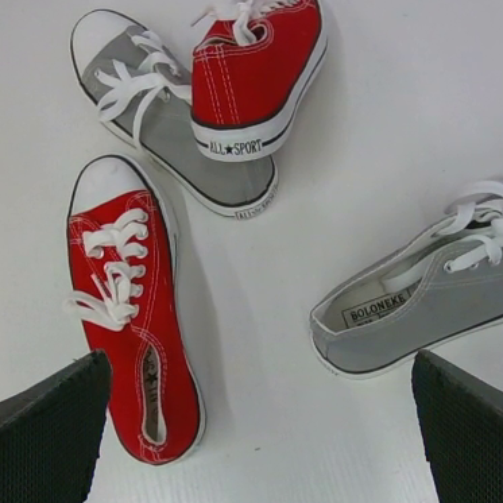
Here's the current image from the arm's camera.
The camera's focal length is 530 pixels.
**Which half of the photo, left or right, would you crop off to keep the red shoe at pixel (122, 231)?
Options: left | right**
right

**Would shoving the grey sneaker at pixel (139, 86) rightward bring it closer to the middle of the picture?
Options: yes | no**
yes

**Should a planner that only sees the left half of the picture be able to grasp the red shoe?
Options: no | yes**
yes

